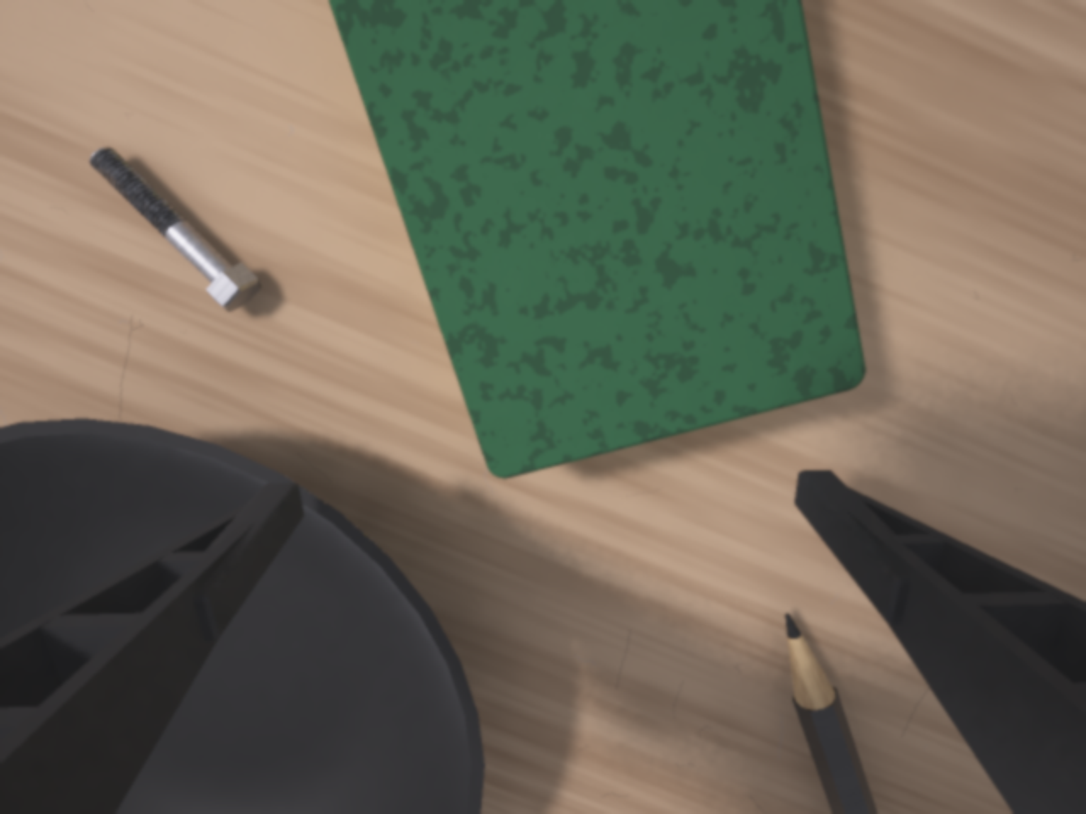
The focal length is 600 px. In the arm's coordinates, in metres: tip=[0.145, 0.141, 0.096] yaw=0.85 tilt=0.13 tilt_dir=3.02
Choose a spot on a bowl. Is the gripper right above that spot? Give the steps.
Bowl: pixel (291, 662)
Spot straight below the gripper: (557, 433)
Offset right in the picture ≈ -0.071 m
Offset up in the picture ≈ -0.061 m
Picture right, in the arm's axes = (cos(yaw), sin(yaw)) = (cos(0.85), sin(0.85)) = (0.660, 0.751)
Picture up, in the arm's axes = (-sin(yaw), cos(yaw)) = (-0.751, 0.660)
Move = offset right * picture right + offset up * picture up = -0.071 * (0.660, 0.751) + (-0.061) * (-0.751, 0.660) = (-0.001, -0.094) m
Target = tip + move = (0.145, 0.141) + (-0.001, -0.094) = (0.144, 0.047) m
Length of the move = sqrt((-0.001)^2 + (-0.094)^2) = 0.094 m
Lined up (within 0.02 m)? 0.094 >= 0.02, so no
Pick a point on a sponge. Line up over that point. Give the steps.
Sponge: pixel (611, 212)
Spot straight below the gripper: (557, 433)
Offset right in the picture ≈ 0.011 m
Offset up in the picture ≈ 0.047 m
Picture right, in the arm's axes = (cos(yaw), sin(yaw)) = (cos(0.85), sin(0.85)) = (0.660, 0.751)
Picture up, in the arm's axes = (-sin(yaw), cos(yaw)) = (-0.751, 0.660)
Move = offset right * picture right + offset up * picture up = 0.011 * (0.660, 0.751) + 0.047 * (-0.751, 0.660) = (-0.028, 0.039) m
Target = tip + move = (0.145, 0.141) + (-0.028, 0.039) = (0.117, 0.180) m
Length of the move = sqrt((-0.028)^2 + 0.039^2) = 0.048 m
Already lined up (within 0.02 m)? 0.048 >= 0.02, so no
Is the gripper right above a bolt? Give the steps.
Bolt: pixel (179, 231)
Spot straight below the gripper: (557, 433)
Offset right in the picture ≈ -0.080 m
Offset up in the picture ≈ 0.047 m
Picture right, in the arm's axes = (cos(yaw), sin(yaw)) = (cos(0.85), sin(0.85)) = (0.660, 0.751)
Picture up, in the arm's axes = (-sin(yaw), cos(yaw)) = (-0.751, 0.660)
Move = offset right * picture right + offset up * picture up = -0.080 * (0.660, 0.751) + 0.047 * (-0.751, 0.660) = (-0.088, -0.029) m
Target = tip + move = (0.145, 0.141) + (-0.088, -0.029) = (0.057, 0.112) m
Length of the move = sqrt((-0.088)^2 + (-0.029)^2) = 0.093 m
Lined up (within 0.02 m)? 0.093 >= 0.02, so no
